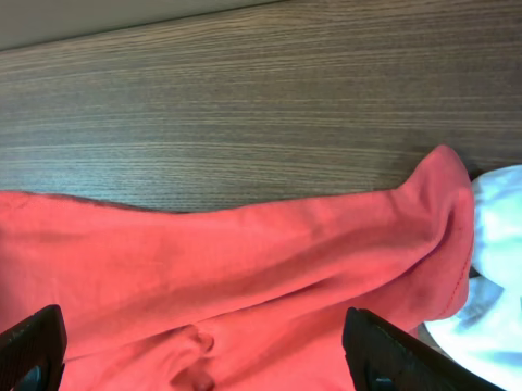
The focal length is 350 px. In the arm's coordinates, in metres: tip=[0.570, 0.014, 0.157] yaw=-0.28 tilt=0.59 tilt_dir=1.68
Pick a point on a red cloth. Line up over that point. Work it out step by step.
Red cloth: at (204, 298)
Going straight down, the gripper lands at: (269, 268)
Error right in the picture: about -0.047 m
Error up in the picture: about -0.023 m
Picture right, in the arm's axes = (cos(yaw), sin(yaw)) = (cos(-0.28), sin(-0.28)) = (0.961, -0.276)
Picture up, in the arm's axes = (-sin(yaw), cos(yaw)) = (0.276, 0.961)
Move = error right * picture right + error up * picture up = -0.047 * (0.961, -0.276) + (-0.023) * (0.276, 0.961) = (-0.052, -0.009) m
Goal = tip + move = (0.570, 0.014) + (-0.052, -0.009) = (0.518, 0.005) m
Length of the move = sqrt((-0.052)^2 + (-0.009)^2) = 0.053 m
Lined up already (within 0.02 m)? 0.053 >= 0.02, so no
